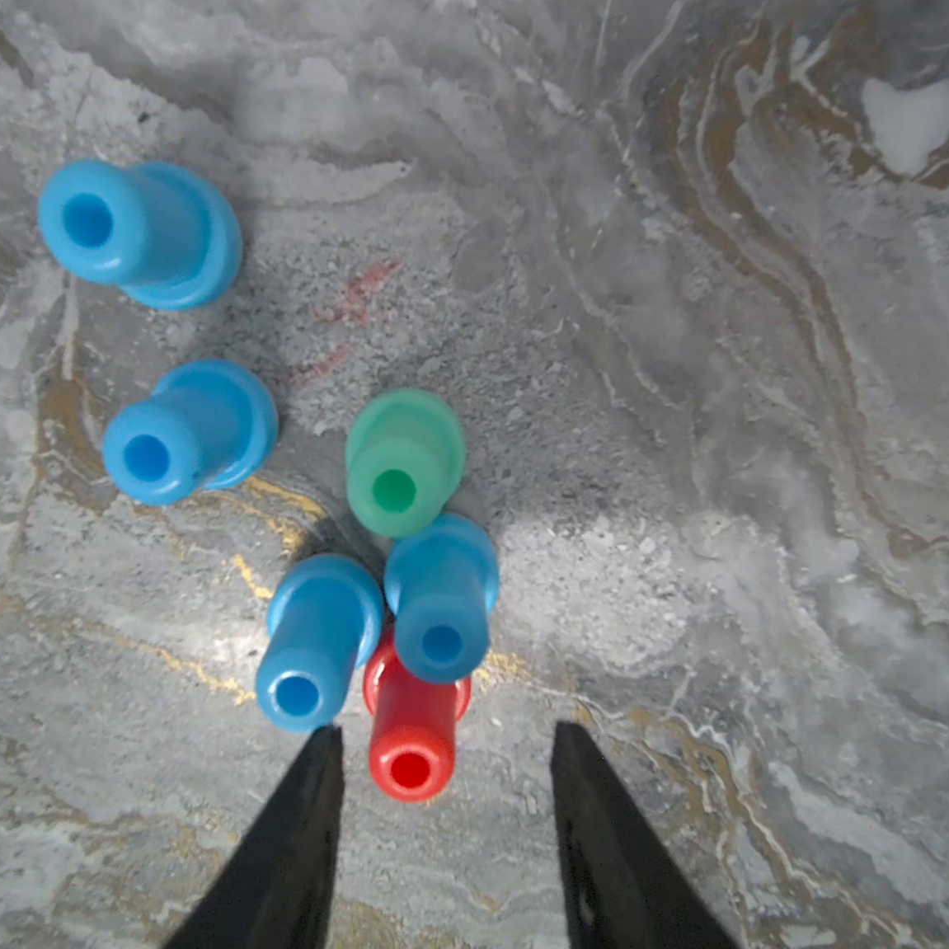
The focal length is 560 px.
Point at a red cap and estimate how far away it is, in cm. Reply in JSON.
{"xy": [415, 710], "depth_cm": 11.3}
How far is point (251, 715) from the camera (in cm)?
14.6
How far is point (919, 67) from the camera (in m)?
0.118
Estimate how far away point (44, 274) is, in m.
0.123
